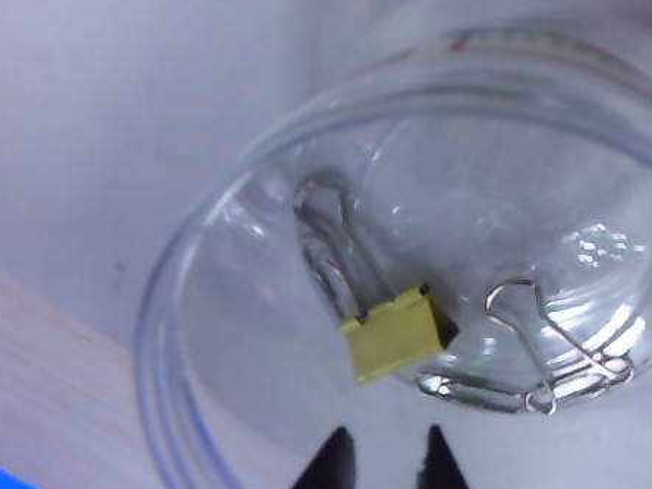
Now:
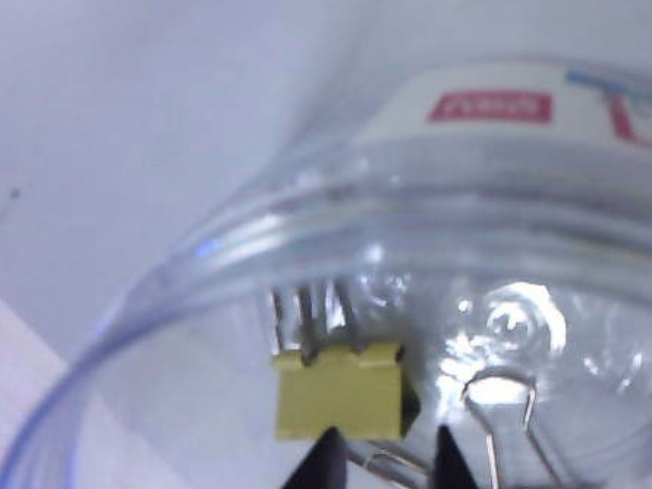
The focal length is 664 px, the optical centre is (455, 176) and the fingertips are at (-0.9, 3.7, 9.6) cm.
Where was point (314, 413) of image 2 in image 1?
[379, 356]
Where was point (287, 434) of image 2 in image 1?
[364, 378]
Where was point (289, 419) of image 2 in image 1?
[362, 367]
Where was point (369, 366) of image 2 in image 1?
[405, 305]
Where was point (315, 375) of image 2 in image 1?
[370, 328]
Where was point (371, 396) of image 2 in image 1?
[414, 327]
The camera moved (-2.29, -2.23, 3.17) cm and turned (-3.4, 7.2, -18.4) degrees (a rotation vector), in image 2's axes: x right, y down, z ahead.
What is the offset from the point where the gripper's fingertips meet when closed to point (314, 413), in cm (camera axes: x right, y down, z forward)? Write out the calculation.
In image 1: (379, 356)
Lens distortion: small
With the camera's turn undone = (379, 356) rotated by (3.4, -7.2, 18.4) degrees = (248, 272)
Parallax in y = 272 - 413 = -141 px
Pixels from centre = 272 - 176 = 96 px
Depth = (focal length × move down - pixels from centre × move ahead) / parallax = (664 × (-2.23) - 96 × 3.17) / (-141) = (-1480.72 - 304.32) / (-141) = -1785.04 / (-141) = 12.7 cm
Right of the camera = (x - centre x) × depth / focal length = (314 - 455) × 12.7 / 664 = -2.7 cm
Down from the camera = (y - centre y) × depth / focal length = (413 - 176) × 12.7 / 664 = 4.5 cm
From the fingertips = (right, down, depth) - fingertips = (-2.7, 4.5, 12.7) - (-0.9, 3.7, 9.6) = (-1.8, 0.8, 3.1) cm
Would the fingertips close on that exact spot? no
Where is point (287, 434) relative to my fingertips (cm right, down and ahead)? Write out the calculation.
In image 1: (364, 378)
Lens distortion: small
With the camera's turn undone = (364, 378) rotated by (3.4, -7.2, 18.4) degrees = (226, 289)
Parallax in y = 289 - 434 = -145 px
Pixels from centre = 289 - 176 = 113 px
Depth = (focal length × move down - pixels from centre × move ahead) / parallax = (664 × (-2.23) - 113 × 3.17) / (-145) = (-1480.72 - 358.21) / (-145) = -1838.93 / (-145) = 12.7 cm
Right of the camera = (x - centre x) × depth / focal length = (287 - 455) × 12.7 / 664 = -3.2 cm
Down from the camera = (y - centre y) × depth / focal length = (434 - 176) × 12.7 / 664 = 4.9 cm
From the fingertips = (right, down, depth) - fingertips = (-3.2, 4.9, 12.7) - (-0.9, 3.7, 9.6) = (-2.3, 1.2, 3.1) cm
Would the fingertips close on that exact spot? no
